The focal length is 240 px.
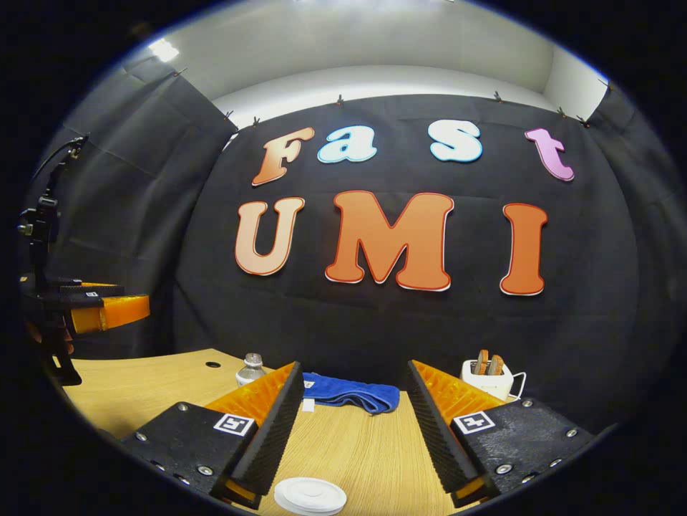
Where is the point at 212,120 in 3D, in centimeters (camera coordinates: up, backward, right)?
(97.0, -96.2, -82.0)

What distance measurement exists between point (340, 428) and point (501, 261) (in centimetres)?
59.2

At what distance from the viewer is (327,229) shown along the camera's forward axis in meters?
0.676

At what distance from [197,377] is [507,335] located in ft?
2.900

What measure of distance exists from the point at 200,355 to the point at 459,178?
1119 millimetres

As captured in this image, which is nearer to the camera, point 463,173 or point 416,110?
point 463,173

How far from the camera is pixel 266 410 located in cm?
8.2

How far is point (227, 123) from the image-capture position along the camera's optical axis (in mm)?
1055

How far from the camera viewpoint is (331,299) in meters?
0.634

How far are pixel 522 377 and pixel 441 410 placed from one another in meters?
0.641

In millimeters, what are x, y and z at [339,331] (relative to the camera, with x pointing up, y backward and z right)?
(-237, -615, -12)

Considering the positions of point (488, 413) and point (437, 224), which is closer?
point (488, 413)

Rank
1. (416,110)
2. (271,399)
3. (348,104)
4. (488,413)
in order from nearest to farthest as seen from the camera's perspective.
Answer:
(488,413) → (271,399) → (416,110) → (348,104)

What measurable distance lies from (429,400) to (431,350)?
51.9 cm

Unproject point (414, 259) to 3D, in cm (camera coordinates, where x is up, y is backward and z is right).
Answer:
(-0.3, -56.9, 18.5)

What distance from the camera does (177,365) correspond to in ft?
1.671

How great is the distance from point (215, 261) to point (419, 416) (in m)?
0.912

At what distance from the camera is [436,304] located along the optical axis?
53.5 cm

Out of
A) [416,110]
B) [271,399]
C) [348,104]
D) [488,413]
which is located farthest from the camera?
[348,104]

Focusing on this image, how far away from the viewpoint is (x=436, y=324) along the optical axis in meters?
0.529

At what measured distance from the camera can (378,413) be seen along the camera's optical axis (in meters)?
0.430

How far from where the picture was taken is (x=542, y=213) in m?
0.436

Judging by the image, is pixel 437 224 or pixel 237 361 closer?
pixel 437 224
